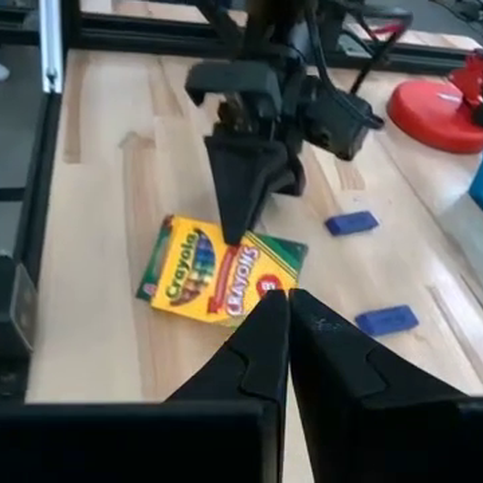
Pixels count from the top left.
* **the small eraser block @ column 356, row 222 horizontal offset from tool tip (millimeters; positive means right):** 88
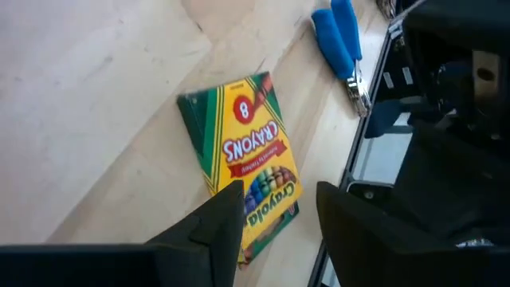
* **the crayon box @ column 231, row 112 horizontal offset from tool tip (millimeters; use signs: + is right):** -26
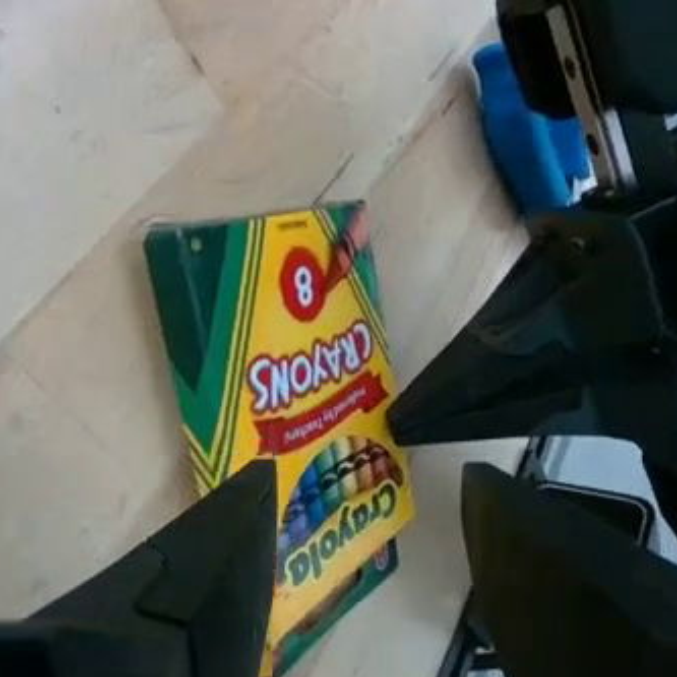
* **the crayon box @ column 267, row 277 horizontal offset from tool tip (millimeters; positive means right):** -21
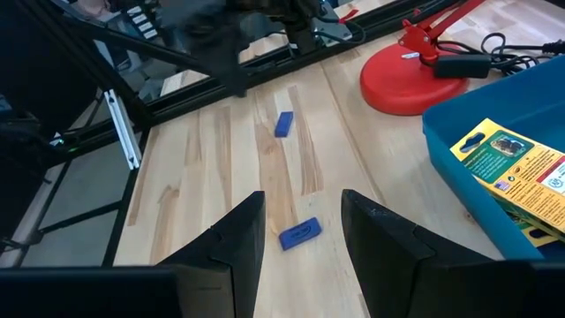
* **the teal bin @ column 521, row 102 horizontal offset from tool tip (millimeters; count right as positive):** 252
